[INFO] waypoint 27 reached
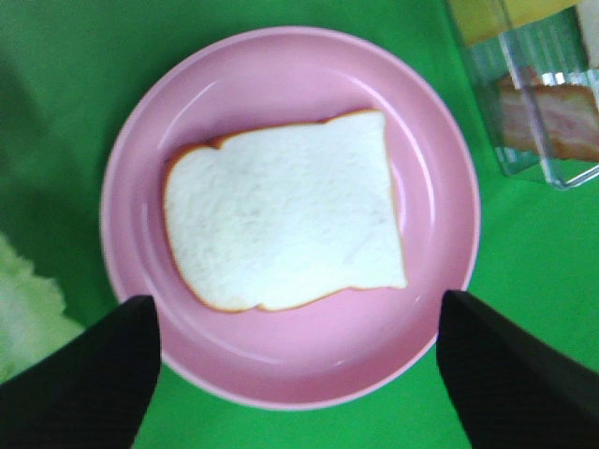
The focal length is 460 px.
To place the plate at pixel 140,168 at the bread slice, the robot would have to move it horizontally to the right in the image.
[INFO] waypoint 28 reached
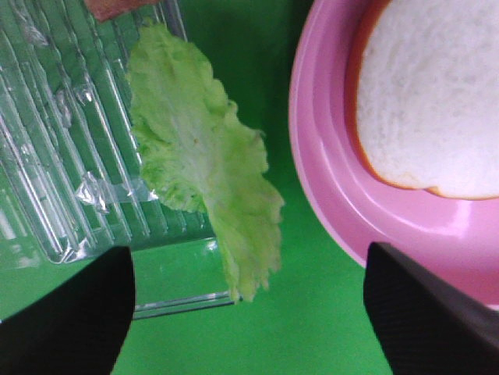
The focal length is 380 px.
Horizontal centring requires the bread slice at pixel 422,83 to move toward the left.
